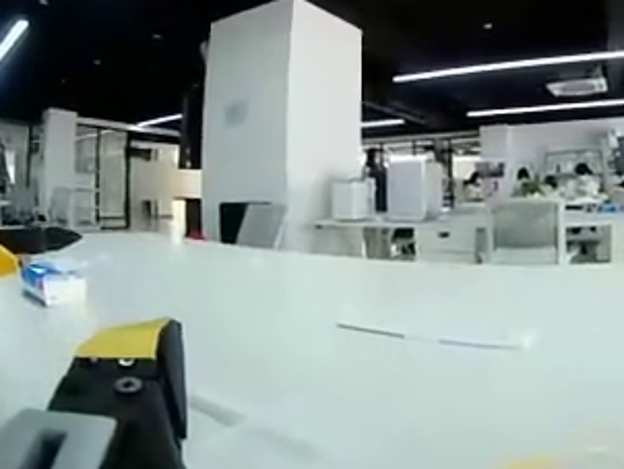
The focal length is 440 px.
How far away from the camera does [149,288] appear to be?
0.93 m

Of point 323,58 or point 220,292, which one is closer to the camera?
point 220,292

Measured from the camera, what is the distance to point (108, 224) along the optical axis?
6.12 metres

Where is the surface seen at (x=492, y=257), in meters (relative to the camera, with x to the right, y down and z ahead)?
(1.012, 0.153, 2.337)

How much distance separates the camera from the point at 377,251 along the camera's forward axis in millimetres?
3460

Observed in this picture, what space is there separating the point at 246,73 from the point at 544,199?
104.90 inches

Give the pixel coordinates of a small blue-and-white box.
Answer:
(52, 284)

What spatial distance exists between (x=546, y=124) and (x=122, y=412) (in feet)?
20.11

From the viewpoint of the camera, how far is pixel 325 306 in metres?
0.81

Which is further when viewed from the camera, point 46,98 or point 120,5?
point 46,98

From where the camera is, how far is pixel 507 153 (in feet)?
17.50

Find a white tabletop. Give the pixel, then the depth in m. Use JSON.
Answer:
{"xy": [414, 403], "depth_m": 0.415}

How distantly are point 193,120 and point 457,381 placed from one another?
413.6 centimetres

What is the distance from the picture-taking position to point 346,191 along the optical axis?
3253 millimetres

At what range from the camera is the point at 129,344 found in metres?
0.11

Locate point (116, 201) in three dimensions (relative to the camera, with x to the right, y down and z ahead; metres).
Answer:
(-2.990, -0.350, 6.169)

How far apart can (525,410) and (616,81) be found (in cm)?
594.1

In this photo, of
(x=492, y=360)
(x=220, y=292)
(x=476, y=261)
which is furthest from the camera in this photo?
(x=476, y=261)

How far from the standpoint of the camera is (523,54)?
4.43 meters
